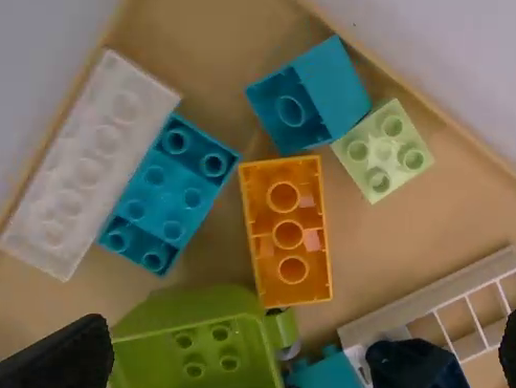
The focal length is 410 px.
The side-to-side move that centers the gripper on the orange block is 0.9 cm to the left.
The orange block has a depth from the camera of 17.4 cm.
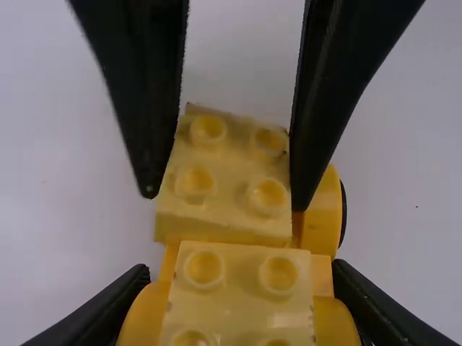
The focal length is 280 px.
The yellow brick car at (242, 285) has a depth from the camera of 6.2 cm.
